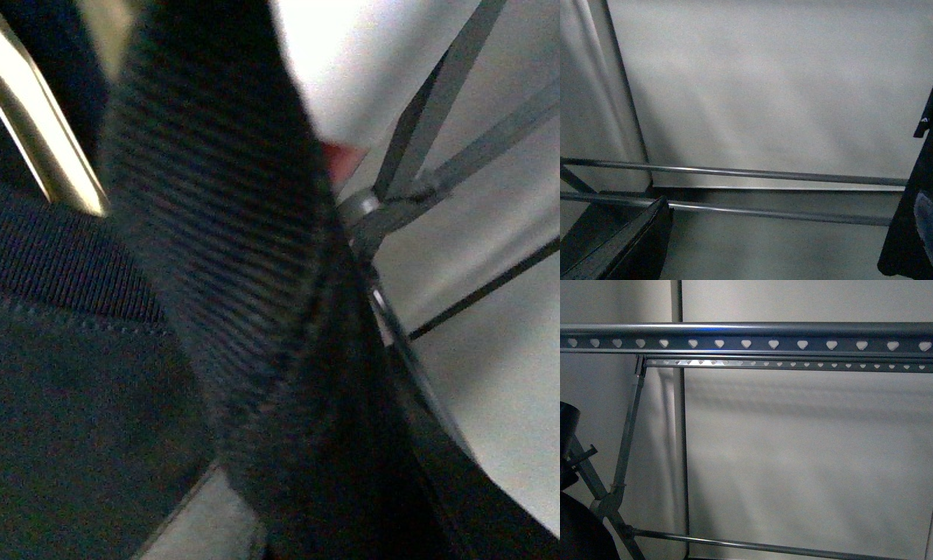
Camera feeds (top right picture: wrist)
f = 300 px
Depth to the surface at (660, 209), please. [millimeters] Approx. 92 mm.
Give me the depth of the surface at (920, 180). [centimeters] Approx. 61.6 cm.
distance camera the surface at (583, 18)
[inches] Approx. 40.6 in.
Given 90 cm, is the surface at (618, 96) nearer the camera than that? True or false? False.
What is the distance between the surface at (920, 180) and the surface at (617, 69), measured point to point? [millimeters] Approx. 1113 mm.
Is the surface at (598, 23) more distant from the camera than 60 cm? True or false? True.
